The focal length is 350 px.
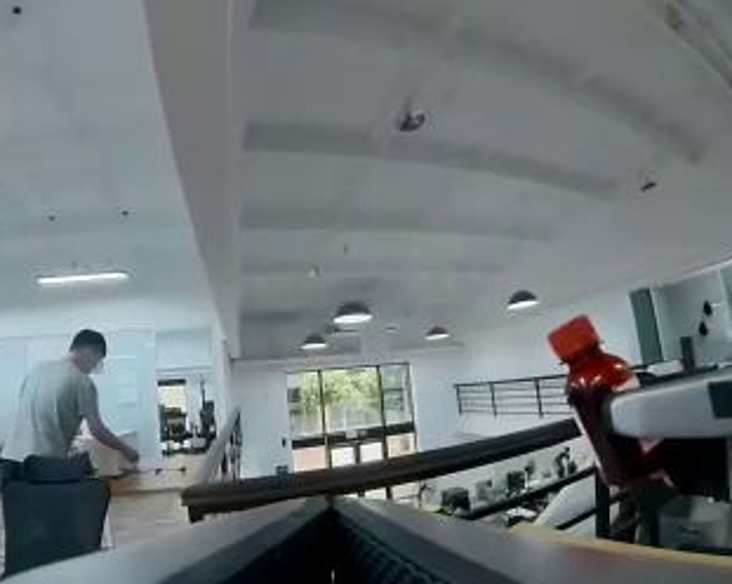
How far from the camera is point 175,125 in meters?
1.085

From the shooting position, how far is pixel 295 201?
4.516 meters

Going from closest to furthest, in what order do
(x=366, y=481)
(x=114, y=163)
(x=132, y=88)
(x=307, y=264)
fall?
(x=366, y=481), (x=132, y=88), (x=114, y=163), (x=307, y=264)

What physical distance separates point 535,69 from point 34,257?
691.4 centimetres

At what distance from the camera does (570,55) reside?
269.8 cm

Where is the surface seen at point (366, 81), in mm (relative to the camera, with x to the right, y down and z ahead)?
(20, -1830, 2896)

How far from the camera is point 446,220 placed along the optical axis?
17.735 feet

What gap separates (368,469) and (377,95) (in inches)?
123.72

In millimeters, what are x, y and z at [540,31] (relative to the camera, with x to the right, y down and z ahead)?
(1425, -2134, 2468)

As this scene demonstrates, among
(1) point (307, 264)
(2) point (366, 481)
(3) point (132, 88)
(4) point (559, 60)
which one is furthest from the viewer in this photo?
(1) point (307, 264)

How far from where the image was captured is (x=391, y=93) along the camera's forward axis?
3071mm

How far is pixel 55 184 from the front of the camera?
3.158m

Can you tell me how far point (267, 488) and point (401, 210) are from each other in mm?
4581

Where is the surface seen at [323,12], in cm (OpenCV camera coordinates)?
(-26.0, -195.2, 216.5)

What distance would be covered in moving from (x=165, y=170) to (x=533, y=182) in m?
4.559

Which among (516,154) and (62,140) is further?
(516,154)

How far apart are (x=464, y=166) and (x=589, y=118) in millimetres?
1535

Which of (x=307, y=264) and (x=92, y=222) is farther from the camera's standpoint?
(x=307, y=264)

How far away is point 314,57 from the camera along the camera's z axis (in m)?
2.562

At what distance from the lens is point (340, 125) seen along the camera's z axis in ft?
11.209

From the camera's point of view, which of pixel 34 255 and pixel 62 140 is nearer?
pixel 62 140

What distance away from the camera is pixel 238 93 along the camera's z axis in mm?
2771

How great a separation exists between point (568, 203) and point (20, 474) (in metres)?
6.697
